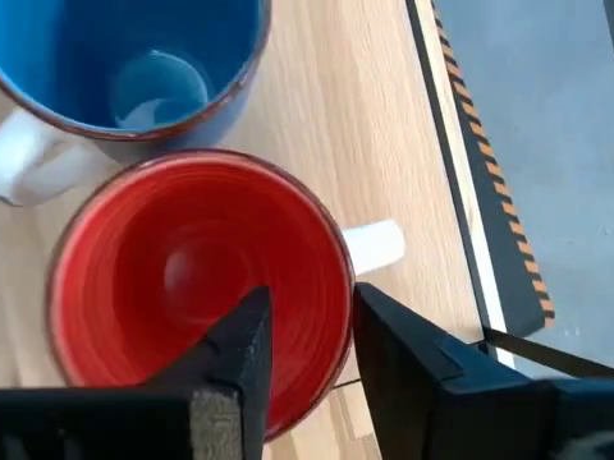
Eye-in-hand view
the blue mug at [124, 72] lateral side relative to the gripper:
left
TCP centering move for the red mug at [205, 228] (cm; positive means right and down):
(-3.5, -0.6)
in-plane offset from the gripper's centerline to the white handle at [26, 179] (cm; use signs: + is right and down):
(-9.2, -2.4)
wrist frame vert delta from the tool axis to the blue mug at [124, 72] (cm; use signs: + is down):
-5.7
the white handle at [26, 179] depth (cm):
13.4
